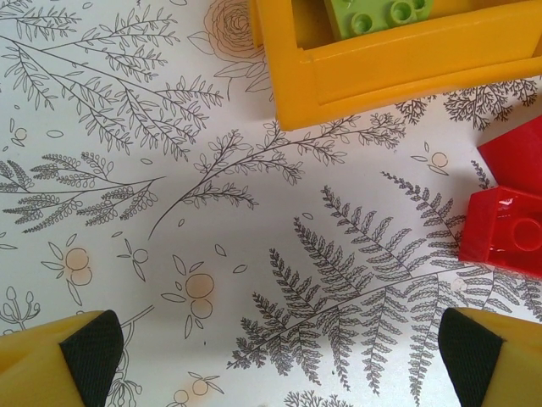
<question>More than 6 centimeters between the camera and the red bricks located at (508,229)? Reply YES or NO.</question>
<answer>YES</answer>
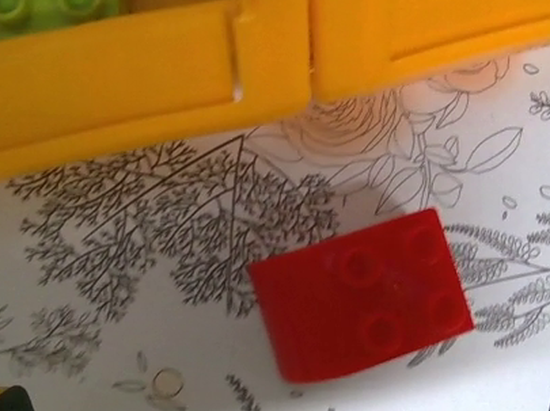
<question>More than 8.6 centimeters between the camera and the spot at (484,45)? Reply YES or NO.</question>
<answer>YES</answer>
